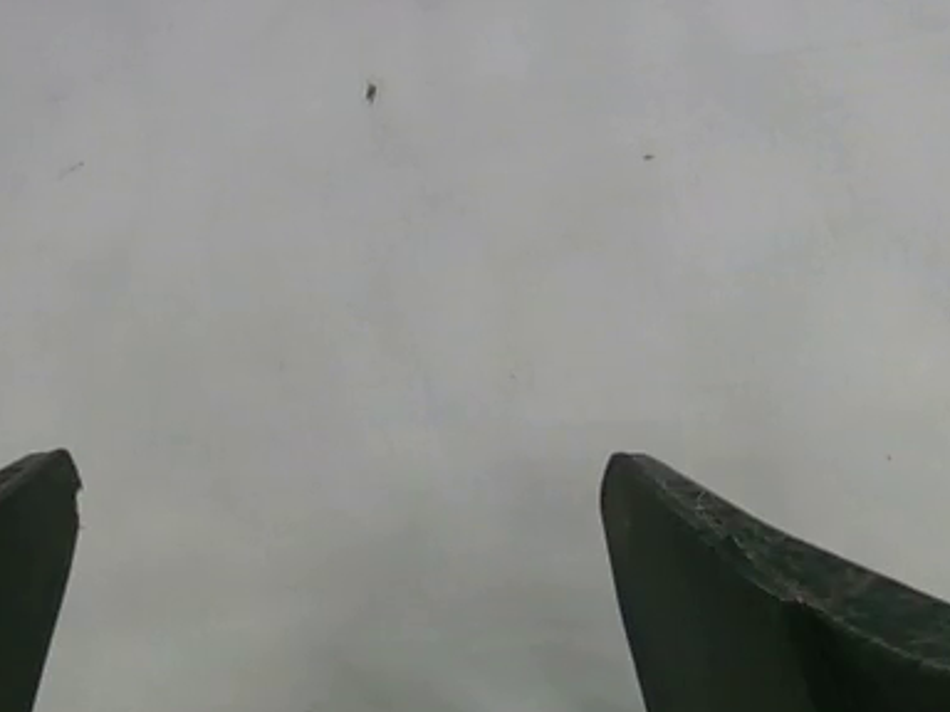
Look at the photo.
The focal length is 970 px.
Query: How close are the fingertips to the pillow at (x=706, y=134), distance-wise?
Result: 16cm
